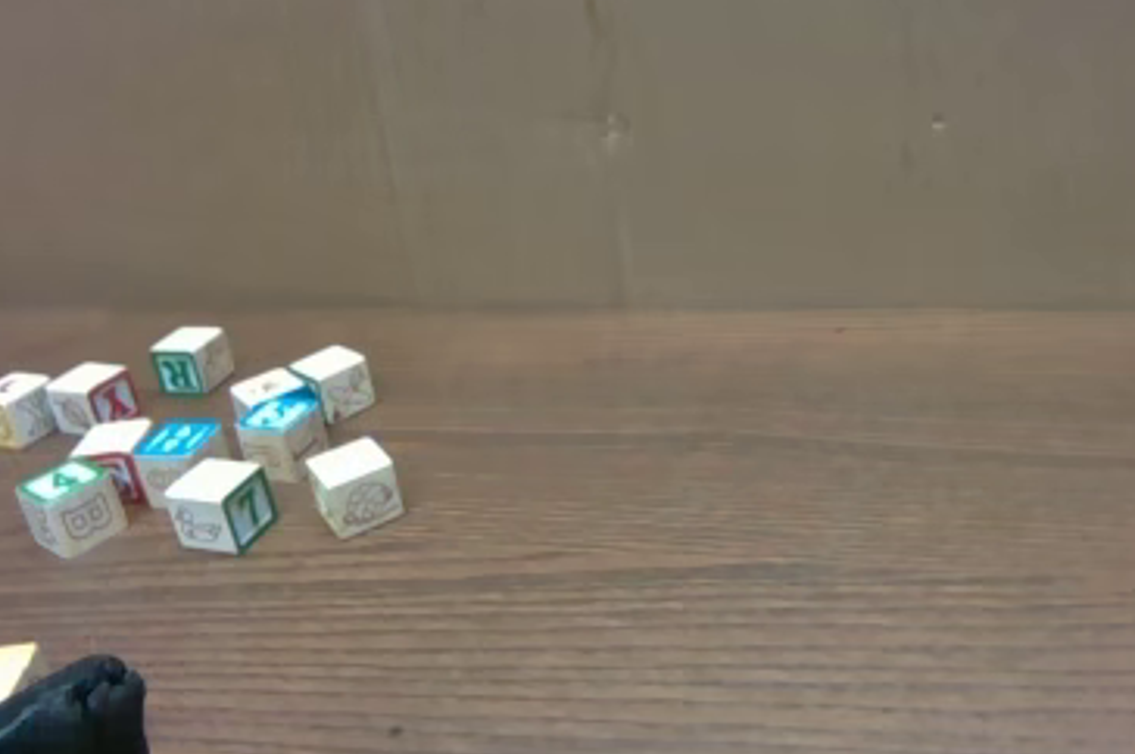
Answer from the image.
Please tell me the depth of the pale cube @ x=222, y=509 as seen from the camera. 43.2 centimeters
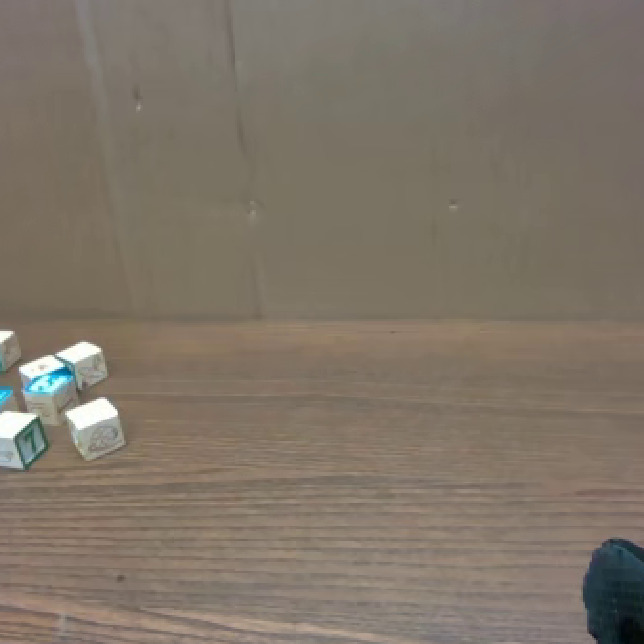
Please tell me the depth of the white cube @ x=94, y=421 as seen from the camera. 43.7 centimeters
